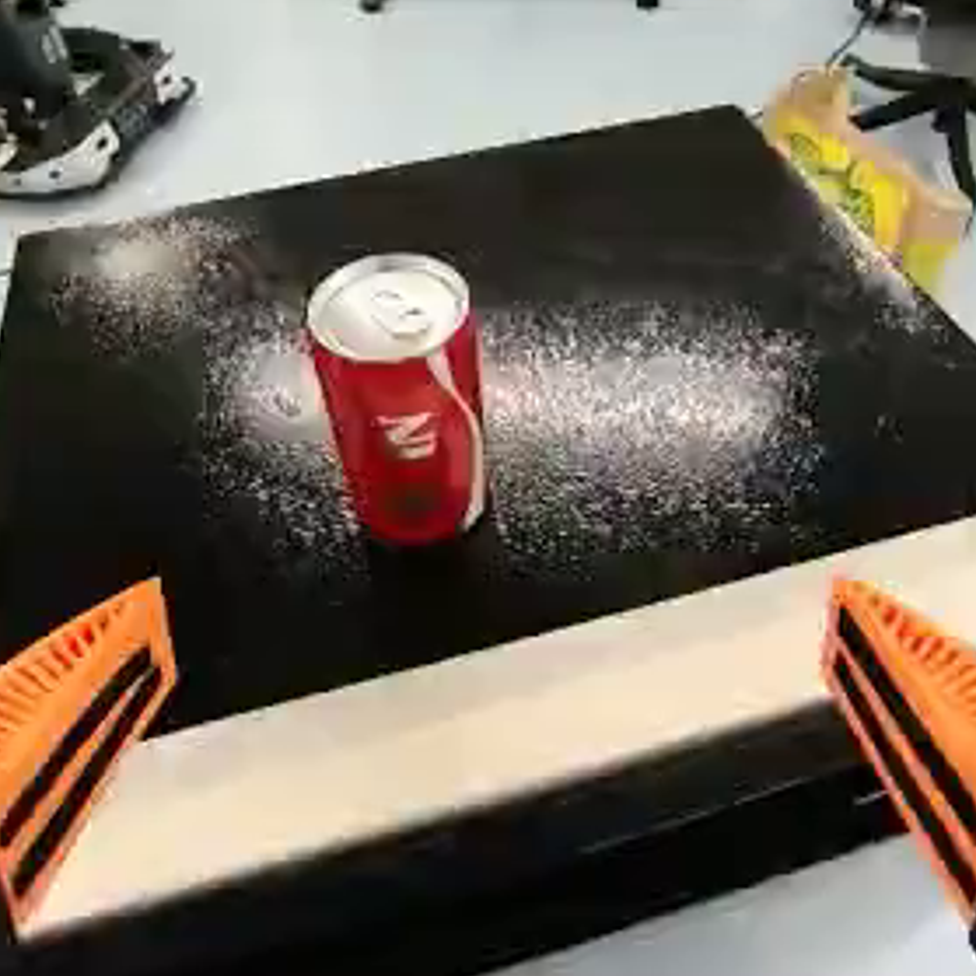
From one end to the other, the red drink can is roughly four inches.
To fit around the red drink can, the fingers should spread two inches.
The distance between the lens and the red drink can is eleven inches.
